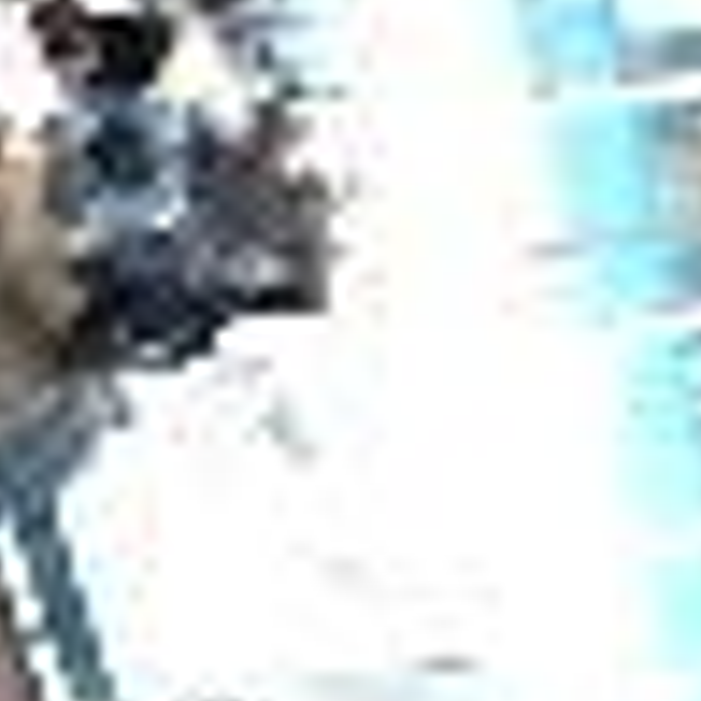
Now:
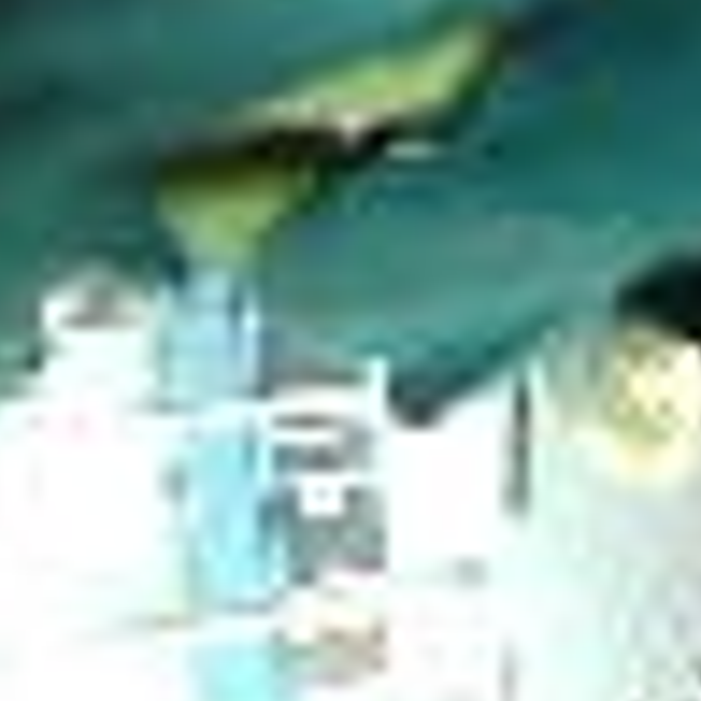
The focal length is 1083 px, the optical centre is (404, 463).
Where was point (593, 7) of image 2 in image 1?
moved
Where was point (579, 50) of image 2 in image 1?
moved
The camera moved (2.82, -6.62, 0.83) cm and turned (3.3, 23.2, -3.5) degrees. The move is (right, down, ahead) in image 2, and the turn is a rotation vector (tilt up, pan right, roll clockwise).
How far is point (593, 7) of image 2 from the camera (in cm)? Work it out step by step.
In image 1: it moved, so can't triangulate
Depth ~ 4.5 cm
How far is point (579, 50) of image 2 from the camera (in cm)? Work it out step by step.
In image 1: it moved, so can't triangulate
Depth ~ 4.5 cm
